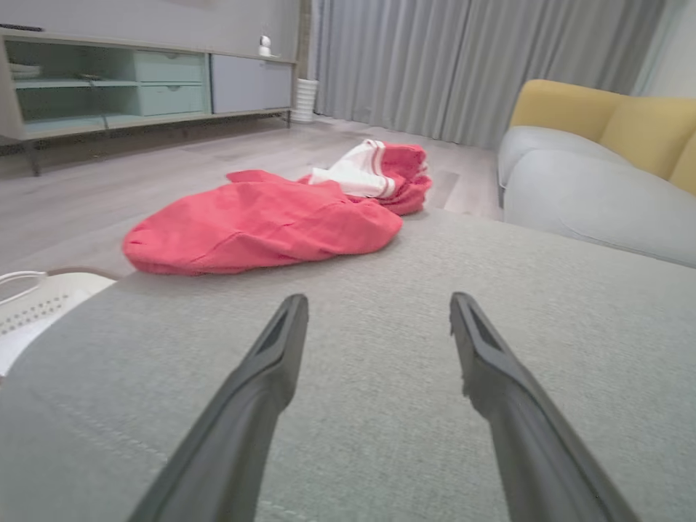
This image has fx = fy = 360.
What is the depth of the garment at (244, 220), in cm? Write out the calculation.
Actual span ≈ 24.0 cm
Edges: (124, 239), (376, 201)
Span in pixels = √((376 - 124)² + (239 - 201)²) = 255 px
Distance from the camera = focal length × actual span / span in pixels = 360 × 24.0 / 255 = 33.9 cm
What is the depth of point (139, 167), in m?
1.58
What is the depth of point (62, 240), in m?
0.98
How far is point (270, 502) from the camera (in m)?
0.17
